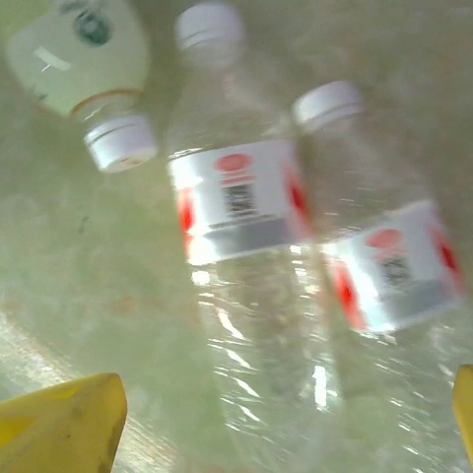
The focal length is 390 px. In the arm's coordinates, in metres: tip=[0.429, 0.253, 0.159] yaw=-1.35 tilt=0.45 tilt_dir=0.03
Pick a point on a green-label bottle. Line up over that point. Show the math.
Green-label bottle: pixel (71, 43)
Going straight down, the gripper lands at: (269, 313)
Error right in the image: about -0.083 m
Error up in the image: about 0.121 m
Image right, in the arm's axes = (cos(yaw), sin(yaw)) = (cos(-1.35), sin(-1.35)) = (0.219, -0.976)
Image up, in the arm's axes = (-sin(yaw), cos(yaw)) = (0.976, 0.219)
Move = error right * image right + error up * image up = -0.083 * (0.219, -0.976) + 0.121 * (0.976, 0.219) = (0.100, 0.108) m
Goal = tip + move = (0.429, 0.253) + (0.100, 0.108) = (0.529, 0.361) m
Distance to move = sqrt(0.100^2 + 0.108^2) = 0.147 m
Lined up before moving (within 0.02 m)? 0.147 >= 0.02, so no
